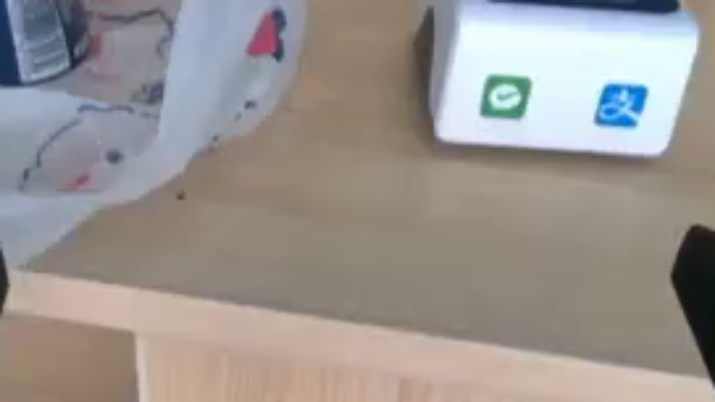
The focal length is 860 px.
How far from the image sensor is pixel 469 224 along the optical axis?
0.327 m

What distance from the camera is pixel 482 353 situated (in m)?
0.278

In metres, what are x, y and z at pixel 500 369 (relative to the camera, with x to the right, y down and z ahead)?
(0.046, 0.054, 0.278)

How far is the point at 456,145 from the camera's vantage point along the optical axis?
0.365 meters

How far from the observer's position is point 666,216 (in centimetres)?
34.7

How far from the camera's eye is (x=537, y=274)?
30.9 centimetres

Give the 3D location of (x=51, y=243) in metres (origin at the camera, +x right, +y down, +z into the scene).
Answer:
(-0.098, 0.014, 0.272)

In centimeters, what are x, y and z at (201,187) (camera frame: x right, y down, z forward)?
(-5.8, -0.4, 32.0)

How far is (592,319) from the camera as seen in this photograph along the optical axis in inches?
11.63

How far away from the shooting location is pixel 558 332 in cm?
28.7

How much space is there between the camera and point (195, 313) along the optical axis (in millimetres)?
276

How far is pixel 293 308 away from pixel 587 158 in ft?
0.517

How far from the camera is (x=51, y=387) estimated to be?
3.577 feet
